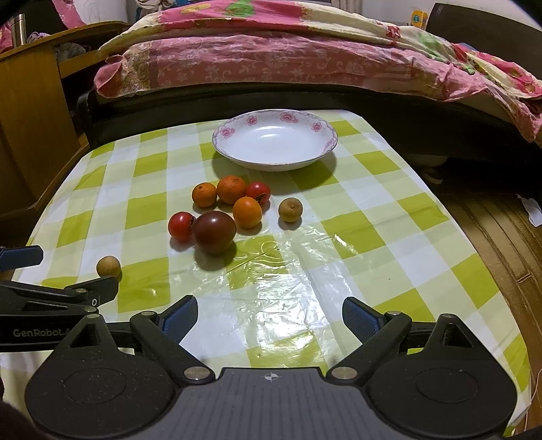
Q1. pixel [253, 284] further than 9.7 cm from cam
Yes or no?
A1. yes

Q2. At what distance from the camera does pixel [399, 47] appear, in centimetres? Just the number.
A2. 39.3

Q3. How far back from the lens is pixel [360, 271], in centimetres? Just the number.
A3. 22.1

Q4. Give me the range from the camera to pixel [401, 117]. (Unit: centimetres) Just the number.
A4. 46.9

